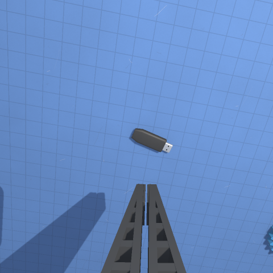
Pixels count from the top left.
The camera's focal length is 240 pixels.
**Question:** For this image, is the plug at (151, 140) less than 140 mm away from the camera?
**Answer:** no

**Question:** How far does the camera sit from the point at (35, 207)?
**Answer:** 241 mm

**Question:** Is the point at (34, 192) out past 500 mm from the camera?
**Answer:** no

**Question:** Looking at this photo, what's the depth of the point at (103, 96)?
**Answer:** 198 mm

